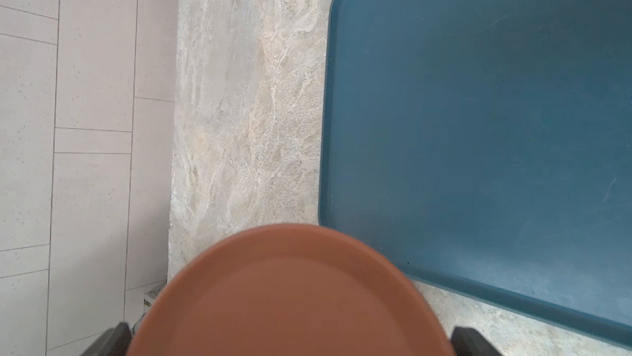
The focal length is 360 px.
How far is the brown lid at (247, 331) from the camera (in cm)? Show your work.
True size: about 7.2 cm
Edge pixels: (138, 331), (443, 331)
Size in the image = 443 - 138 = 305 px
Depth = focal length * true size / size in the image = 360 * 7.2 / 305 = 8.5 cm
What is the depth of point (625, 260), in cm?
23.0
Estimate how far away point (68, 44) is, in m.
0.567
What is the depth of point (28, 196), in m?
0.542
